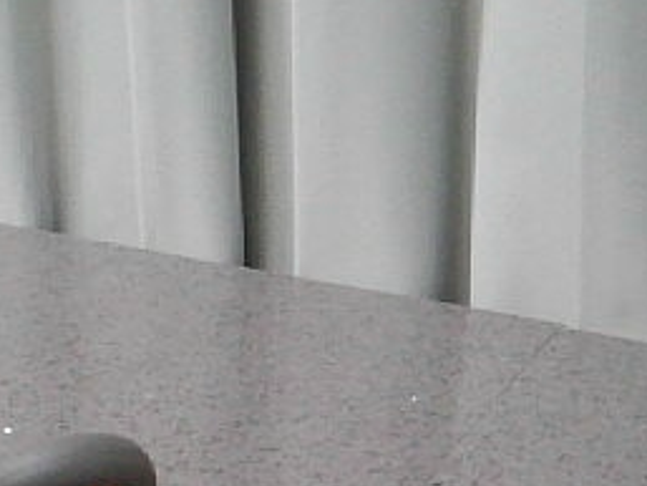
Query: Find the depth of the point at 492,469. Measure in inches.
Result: Its depth is about 21.5 inches.
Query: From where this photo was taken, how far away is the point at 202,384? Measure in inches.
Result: Close to 24.6 inches.
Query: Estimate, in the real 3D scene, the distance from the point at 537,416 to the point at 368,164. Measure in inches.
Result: ~8.7 inches
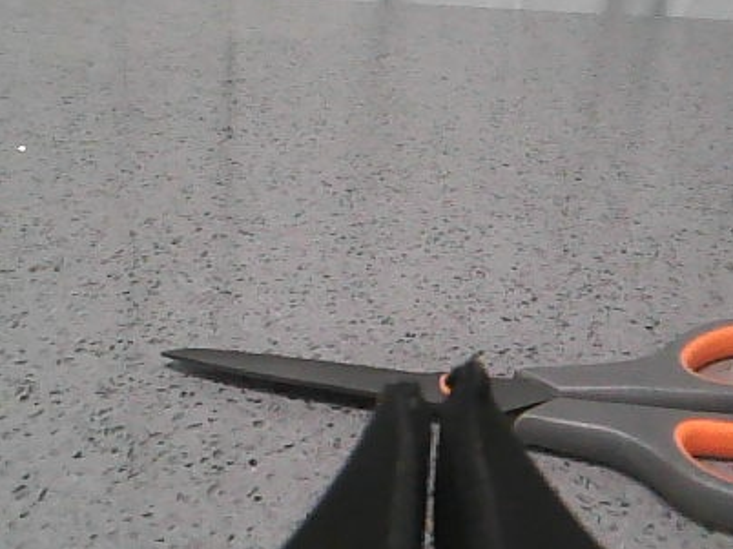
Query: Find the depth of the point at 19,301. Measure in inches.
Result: Its depth is about 11.2 inches.
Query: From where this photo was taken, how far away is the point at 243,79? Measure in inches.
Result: Close to 18.2 inches.
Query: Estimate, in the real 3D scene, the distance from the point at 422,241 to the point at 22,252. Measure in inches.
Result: ~5.2 inches
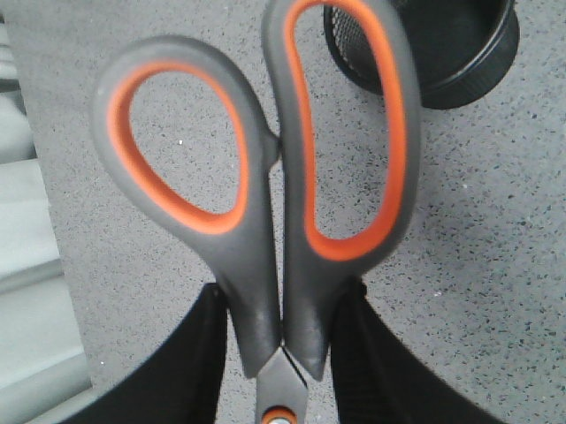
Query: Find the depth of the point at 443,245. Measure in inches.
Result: Its depth is about 11.7 inches.
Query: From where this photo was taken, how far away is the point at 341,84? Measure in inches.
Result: Close to 13.0 inches.
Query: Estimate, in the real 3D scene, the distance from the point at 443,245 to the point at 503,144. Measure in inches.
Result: ~3.0 inches
